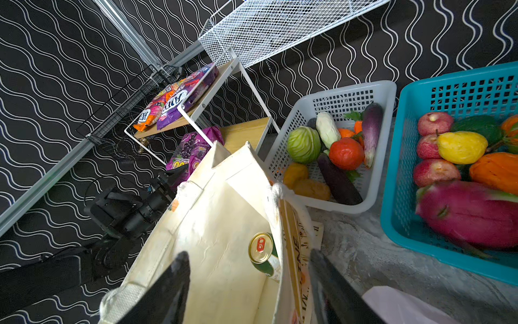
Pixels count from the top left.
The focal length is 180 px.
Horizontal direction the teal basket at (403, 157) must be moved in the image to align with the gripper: left.
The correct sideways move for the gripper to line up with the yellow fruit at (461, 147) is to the right.
